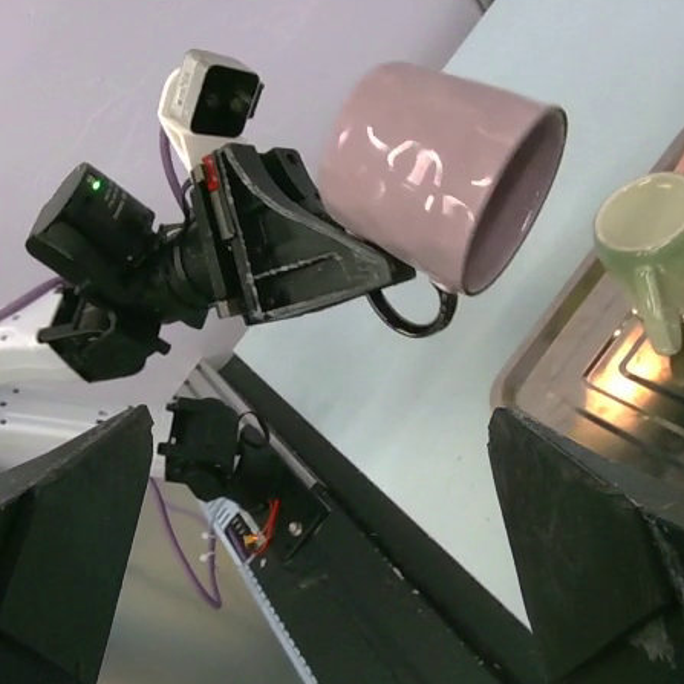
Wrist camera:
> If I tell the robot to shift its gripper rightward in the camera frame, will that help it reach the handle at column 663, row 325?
Yes.
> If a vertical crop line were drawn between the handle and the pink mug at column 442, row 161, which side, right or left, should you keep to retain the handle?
Right.
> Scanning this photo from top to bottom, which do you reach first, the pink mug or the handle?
The pink mug.
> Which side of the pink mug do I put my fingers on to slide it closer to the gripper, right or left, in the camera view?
Right.
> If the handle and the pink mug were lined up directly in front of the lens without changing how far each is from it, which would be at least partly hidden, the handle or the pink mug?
The handle.
